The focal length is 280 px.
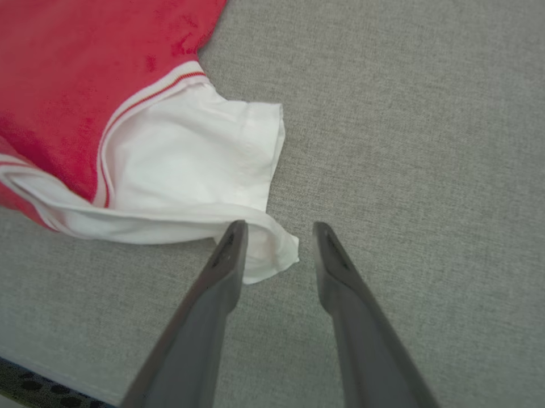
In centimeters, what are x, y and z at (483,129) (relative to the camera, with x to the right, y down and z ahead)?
(11.5, -4.1, 15.0)

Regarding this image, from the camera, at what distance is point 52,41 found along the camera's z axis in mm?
166

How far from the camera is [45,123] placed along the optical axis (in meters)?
0.15

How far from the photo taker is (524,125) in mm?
151

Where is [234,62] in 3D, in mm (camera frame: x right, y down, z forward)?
(-21, -81, 158)

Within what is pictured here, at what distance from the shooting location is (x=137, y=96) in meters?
0.14

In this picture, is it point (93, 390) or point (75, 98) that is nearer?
point (93, 390)

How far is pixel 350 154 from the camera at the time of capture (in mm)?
147

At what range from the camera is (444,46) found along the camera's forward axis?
16.1 centimetres

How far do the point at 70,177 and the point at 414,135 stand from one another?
186 millimetres

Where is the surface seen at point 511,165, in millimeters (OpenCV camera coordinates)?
(128, -20, 146)

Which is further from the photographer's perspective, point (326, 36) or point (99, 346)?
point (326, 36)

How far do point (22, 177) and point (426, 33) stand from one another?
0.761ft

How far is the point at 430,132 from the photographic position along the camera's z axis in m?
0.15

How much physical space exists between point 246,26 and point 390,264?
156mm

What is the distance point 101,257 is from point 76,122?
0.08 meters

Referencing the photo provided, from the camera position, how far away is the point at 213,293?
0.246 ft

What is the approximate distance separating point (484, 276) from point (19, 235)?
0.794ft

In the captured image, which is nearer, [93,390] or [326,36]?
[93,390]

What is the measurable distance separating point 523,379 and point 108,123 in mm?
242

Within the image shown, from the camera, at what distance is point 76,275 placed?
0.462 feet
